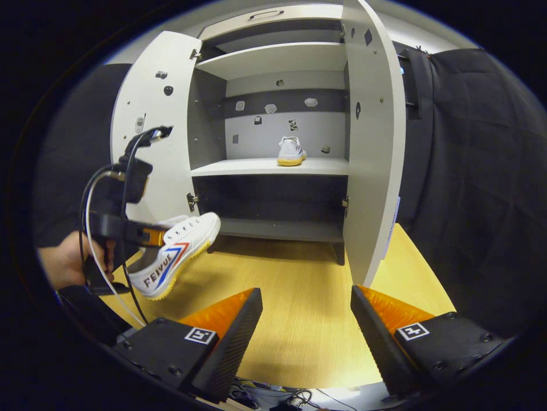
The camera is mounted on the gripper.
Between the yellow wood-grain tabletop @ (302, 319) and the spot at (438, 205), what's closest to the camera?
the yellow wood-grain tabletop @ (302, 319)

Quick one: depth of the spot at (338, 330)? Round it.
31 centimeters

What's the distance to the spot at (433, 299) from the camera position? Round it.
30 centimeters

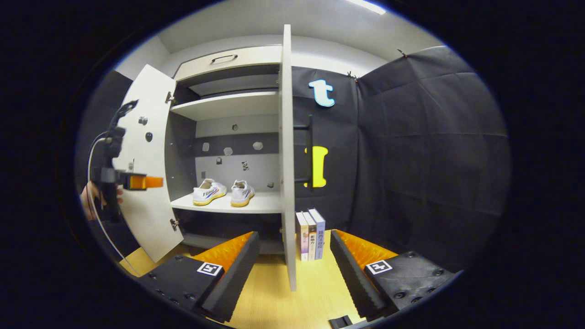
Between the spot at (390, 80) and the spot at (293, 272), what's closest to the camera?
the spot at (293, 272)

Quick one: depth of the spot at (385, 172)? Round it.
77 centimeters

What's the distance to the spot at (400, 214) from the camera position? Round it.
64 centimeters

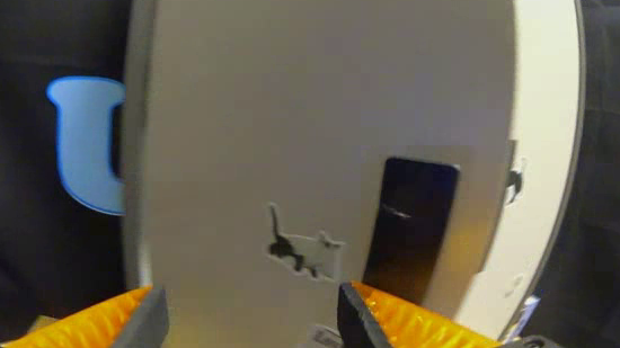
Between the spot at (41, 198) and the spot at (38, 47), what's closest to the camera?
the spot at (38, 47)

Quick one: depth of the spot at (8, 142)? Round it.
54 centimeters

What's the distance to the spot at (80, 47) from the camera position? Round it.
55 centimeters

